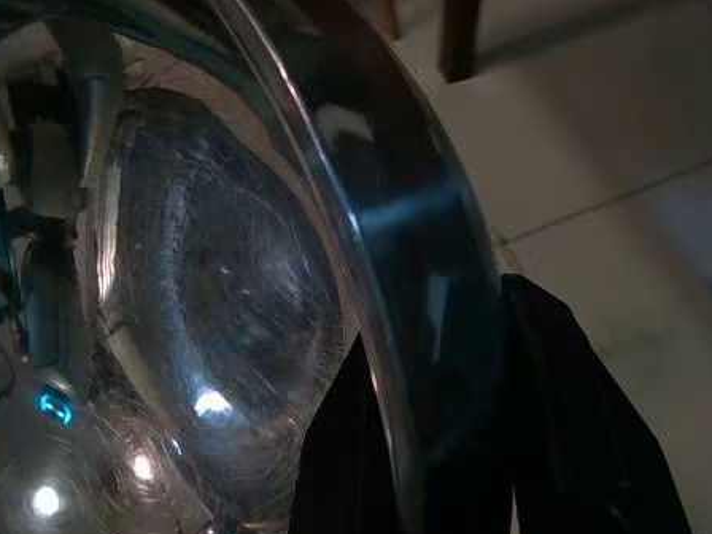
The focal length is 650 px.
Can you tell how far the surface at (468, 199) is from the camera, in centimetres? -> approx. 7.7 centimetres
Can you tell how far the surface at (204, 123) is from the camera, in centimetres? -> approx. 12.7 centimetres
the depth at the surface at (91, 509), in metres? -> approx. 0.175 metres
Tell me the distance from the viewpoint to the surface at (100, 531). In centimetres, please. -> approx. 17.5 centimetres
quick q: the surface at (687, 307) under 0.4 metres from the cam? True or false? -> false
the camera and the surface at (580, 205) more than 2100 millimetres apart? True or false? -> false
